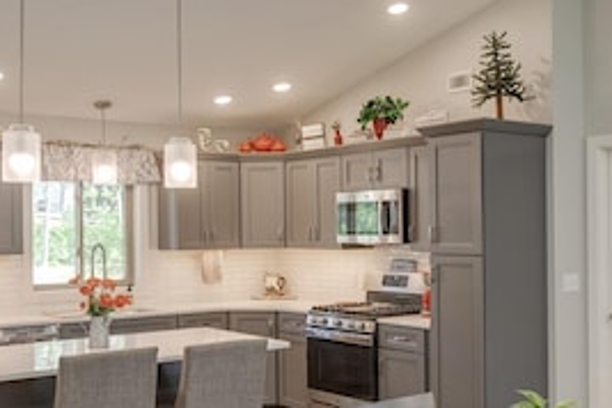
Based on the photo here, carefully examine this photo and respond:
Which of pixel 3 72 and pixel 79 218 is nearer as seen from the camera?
pixel 3 72

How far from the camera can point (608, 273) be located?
18.2 feet

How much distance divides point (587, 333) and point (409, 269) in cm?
158

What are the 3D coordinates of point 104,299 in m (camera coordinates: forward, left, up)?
(4.59, 1.01, -0.48)

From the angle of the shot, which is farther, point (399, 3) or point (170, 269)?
point (170, 269)

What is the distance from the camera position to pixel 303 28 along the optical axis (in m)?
6.05

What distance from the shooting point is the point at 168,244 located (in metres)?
7.52

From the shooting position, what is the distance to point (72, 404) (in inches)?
150

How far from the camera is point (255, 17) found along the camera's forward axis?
18.9ft

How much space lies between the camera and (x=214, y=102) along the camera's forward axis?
24.2 ft

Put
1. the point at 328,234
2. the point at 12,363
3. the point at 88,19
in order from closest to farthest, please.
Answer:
1. the point at 12,363
2. the point at 88,19
3. the point at 328,234

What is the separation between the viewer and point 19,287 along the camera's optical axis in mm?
7006

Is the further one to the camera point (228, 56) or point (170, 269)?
point (170, 269)

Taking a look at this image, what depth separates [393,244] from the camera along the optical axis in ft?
20.3

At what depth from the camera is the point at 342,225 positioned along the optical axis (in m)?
6.73

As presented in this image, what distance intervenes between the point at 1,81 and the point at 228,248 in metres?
2.29

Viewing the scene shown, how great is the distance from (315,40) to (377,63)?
79 cm

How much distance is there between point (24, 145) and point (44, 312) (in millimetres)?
3259

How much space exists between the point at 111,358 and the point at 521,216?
2783mm

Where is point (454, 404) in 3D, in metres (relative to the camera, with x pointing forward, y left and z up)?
(5.55, -0.94, -1.26)

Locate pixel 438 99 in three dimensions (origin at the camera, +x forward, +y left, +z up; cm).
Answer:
(644, -94, 72)

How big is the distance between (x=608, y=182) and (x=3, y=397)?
3706 millimetres

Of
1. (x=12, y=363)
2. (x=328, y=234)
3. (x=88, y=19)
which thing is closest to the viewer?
(x=12, y=363)
